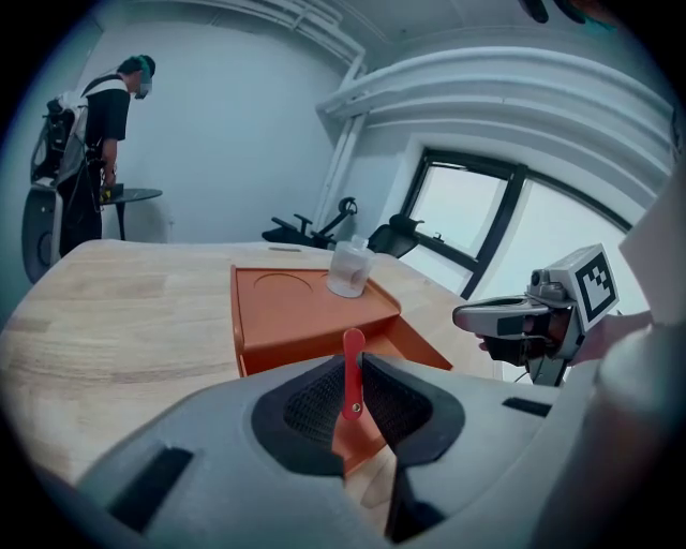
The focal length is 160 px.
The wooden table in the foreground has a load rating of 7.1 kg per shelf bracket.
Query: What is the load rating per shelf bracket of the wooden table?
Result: 7.1 kg
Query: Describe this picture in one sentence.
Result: A gripper holds a small red object over a wooden table with an orange box and a translucent container on it, while a person stands at a small round table in the background.
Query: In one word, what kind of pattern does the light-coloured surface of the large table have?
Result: Woodgrain
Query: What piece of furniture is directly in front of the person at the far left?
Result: A small round table
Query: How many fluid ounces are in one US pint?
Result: 16 fluid ounces
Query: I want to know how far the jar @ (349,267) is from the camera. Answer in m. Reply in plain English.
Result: It's 0.23 m away.
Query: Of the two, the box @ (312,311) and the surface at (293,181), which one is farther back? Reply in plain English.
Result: My answer is the surface at (293,181).
